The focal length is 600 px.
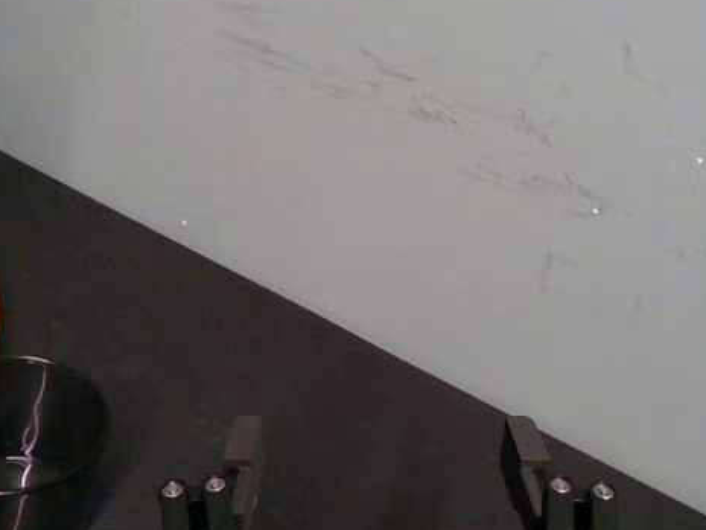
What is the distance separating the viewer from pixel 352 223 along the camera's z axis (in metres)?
0.411

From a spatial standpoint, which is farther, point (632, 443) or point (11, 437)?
point (632, 443)

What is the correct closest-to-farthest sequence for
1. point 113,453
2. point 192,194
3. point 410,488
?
point 113,453
point 410,488
point 192,194

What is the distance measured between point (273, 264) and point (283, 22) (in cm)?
16.8

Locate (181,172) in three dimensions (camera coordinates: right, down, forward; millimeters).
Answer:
(-126, -68, 441)

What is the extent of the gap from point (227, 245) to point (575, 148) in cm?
25.3

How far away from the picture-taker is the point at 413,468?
343 millimetres

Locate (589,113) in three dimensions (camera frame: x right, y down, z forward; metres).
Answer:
(0.136, -0.087, 0.339)

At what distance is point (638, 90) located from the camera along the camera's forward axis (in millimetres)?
327

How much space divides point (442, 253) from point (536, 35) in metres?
0.145

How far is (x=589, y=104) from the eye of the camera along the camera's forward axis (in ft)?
1.108

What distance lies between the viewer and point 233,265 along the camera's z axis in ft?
1.490

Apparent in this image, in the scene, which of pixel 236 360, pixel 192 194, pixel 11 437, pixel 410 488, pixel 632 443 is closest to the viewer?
pixel 11 437

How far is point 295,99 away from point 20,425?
0.810ft

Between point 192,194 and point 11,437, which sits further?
point 192,194

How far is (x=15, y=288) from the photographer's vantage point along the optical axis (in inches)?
14.01

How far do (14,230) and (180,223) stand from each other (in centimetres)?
11.1

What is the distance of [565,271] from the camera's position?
0.376 m

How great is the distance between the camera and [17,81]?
460 mm

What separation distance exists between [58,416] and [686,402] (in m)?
0.363

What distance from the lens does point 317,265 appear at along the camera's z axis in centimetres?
43.2

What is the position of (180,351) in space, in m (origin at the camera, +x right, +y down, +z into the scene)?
(-0.103, 0.051, 0.359)
